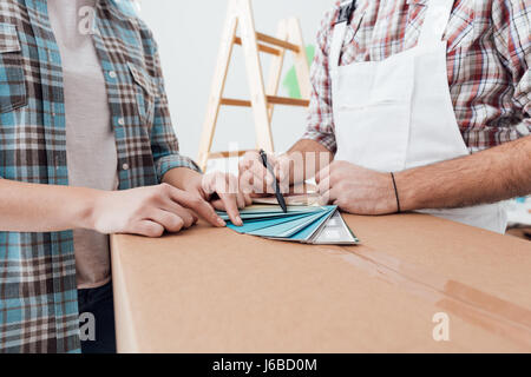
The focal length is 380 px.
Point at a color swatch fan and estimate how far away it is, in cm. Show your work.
Location: (295, 224)
Opposite edges: (221, 217), (353, 233)
Size in pixels = √((353 − 221)² + (233 − 217)²) = 133 px
Actual size ≈ 19.1 cm
Depth = focal length × actual size / size in pixels = 380 × 19.1 / 133 = 54.6 cm
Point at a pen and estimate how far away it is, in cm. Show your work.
Location: (274, 182)
Opposite edges: (261, 150), (286, 212)
Size in pixels = √((286 − 261)² + (212 − 150)²) = 67 px
Actual size ≈ 10.8 cm
Depth = focal length × actual size / size in pixels = 380 × 10.8 / 67 = 61.3 cm
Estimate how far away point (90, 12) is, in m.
0.678
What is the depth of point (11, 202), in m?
0.482
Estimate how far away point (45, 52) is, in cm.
58.6
